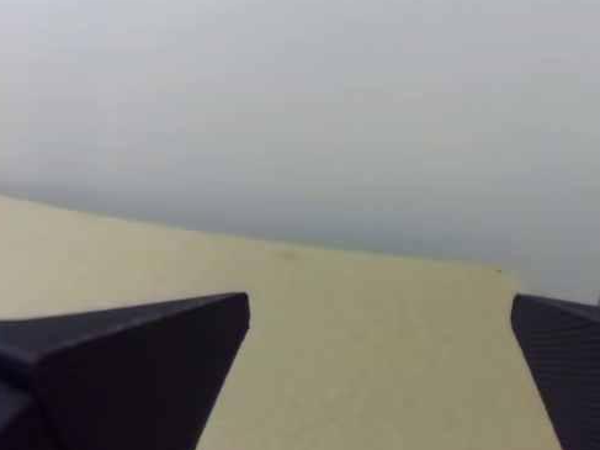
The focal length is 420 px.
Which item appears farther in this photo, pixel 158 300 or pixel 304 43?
pixel 304 43

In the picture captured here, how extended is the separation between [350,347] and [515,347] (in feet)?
0.53

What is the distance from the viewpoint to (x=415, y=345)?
1.190 ft

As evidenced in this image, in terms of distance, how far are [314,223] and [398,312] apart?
0.791 ft

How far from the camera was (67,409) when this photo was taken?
0.05 m

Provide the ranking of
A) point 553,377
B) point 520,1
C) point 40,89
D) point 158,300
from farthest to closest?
point 40,89, point 520,1, point 158,300, point 553,377

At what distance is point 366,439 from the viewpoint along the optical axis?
25.2 cm

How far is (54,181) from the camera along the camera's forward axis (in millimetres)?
624

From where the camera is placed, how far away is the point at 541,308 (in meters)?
0.08

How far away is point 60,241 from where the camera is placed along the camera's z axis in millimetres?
489

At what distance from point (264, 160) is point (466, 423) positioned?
0.45 metres

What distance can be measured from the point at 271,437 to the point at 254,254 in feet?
0.99

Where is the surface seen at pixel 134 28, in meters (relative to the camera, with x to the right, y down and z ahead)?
(-0.259, -0.281, 0.551)

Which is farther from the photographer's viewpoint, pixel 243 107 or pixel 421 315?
pixel 243 107

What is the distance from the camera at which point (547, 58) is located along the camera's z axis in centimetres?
53.3

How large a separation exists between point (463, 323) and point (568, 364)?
0.36 metres

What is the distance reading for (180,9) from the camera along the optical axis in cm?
54.0

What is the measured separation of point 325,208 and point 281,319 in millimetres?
262

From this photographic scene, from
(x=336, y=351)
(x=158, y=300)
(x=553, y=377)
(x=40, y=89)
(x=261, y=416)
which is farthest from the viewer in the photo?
(x=40, y=89)

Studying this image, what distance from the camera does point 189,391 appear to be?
8.2 cm

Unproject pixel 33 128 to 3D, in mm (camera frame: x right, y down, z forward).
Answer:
(-461, -148, 602)

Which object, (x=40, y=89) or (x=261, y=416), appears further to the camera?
(x=40, y=89)

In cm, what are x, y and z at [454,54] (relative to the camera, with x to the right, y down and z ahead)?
(21.5, -24.5, 54.3)
